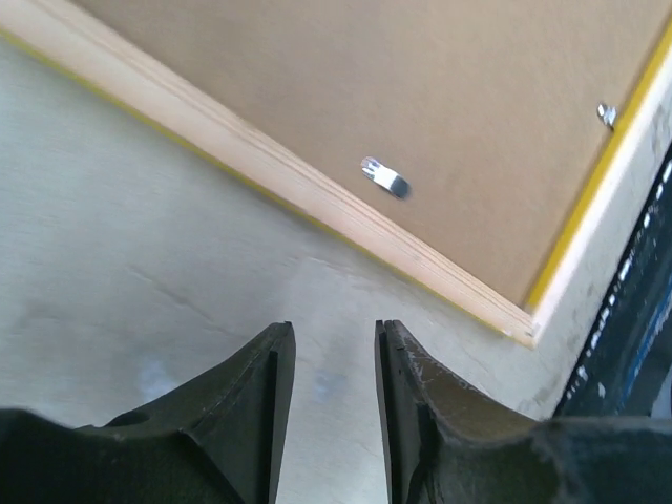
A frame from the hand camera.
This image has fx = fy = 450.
Prompt: Work out how far the surface at [425, 275] is from the camera's viewpoint.
a. 12.3 centimetres b. 18.7 centimetres c. 43.0 centimetres d. 28.3 centimetres
Response: b

Prompt: Work out how far the surface at [40, 37] is from the camera's viewpoint.
a. 11.9 centimetres b. 26.1 centimetres
Response: a

Prompt: Work out how far the surface at [377, 148] is from the camera's viewpoint.
a. 25.1 centimetres b. 17.4 centimetres
Response: b

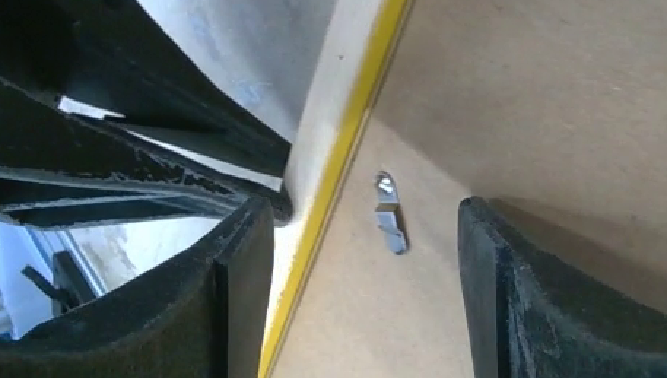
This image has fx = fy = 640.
Prompt: Work out how far the surface at [137, 108] is from the camera's viewpoint.
a. 11.8 centimetres b. 17.7 centimetres
Response: b

Prompt: Work out how far the surface at [521, 143] is from the camera's viewpoint.
a. 7.2 centimetres b. 13.7 centimetres
Response: b

Prompt: Work out how far the surface at [585, 41] is from the camera's viewpoint.
a. 23.6 centimetres b. 11.9 centimetres
Response: b

